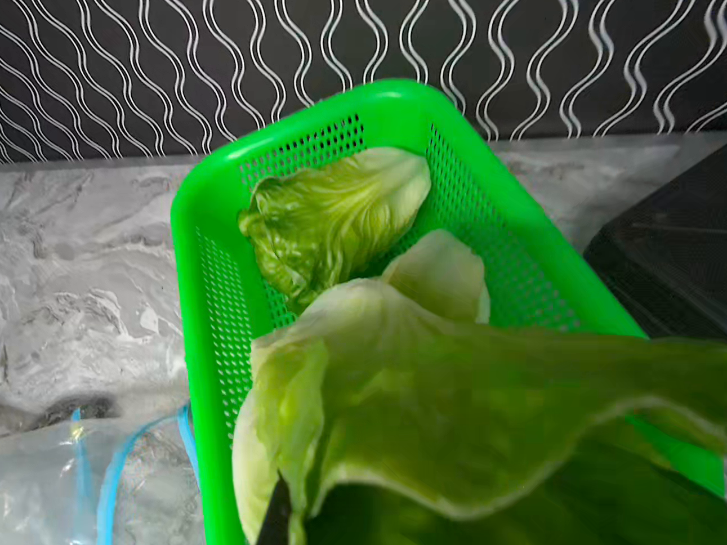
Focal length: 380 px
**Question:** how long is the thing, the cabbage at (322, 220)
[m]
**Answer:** Approximately 0.171 m.

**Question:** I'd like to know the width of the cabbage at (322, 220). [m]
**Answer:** I'd say 0.088 m.

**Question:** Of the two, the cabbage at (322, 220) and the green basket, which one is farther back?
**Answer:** the cabbage

